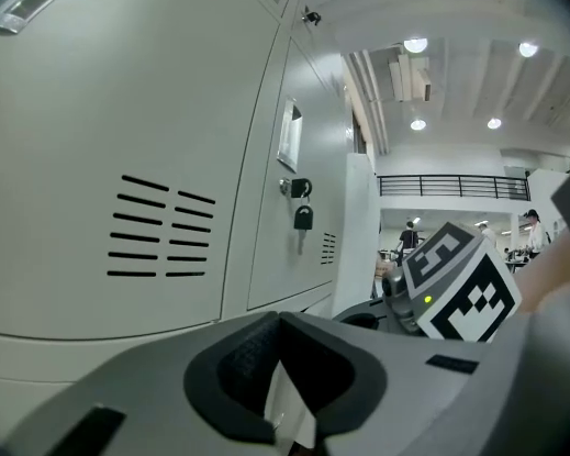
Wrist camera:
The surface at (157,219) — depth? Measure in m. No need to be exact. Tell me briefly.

0.09 meters from the camera.

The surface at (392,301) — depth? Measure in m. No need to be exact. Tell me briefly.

0.12 meters from the camera.

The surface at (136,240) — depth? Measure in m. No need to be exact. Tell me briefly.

0.08 meters from the camera.

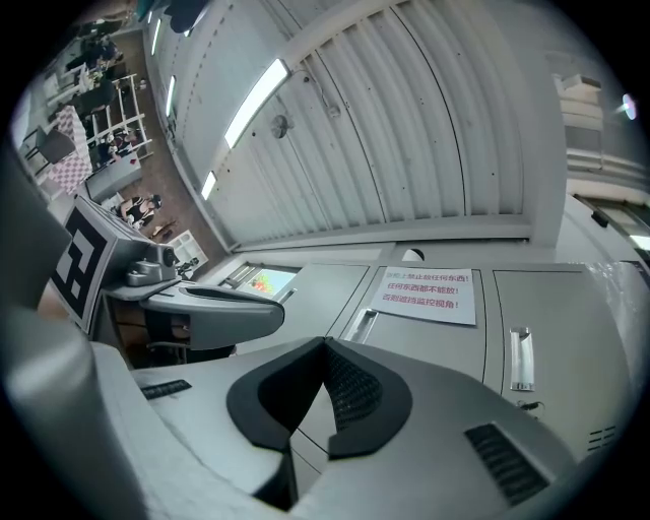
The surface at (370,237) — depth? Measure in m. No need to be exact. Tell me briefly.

1.41 meters from the camera.

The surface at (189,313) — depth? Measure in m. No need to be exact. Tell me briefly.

0.07 meters from the camera.

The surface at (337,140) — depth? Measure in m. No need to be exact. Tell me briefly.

1.17 meters from the camera.

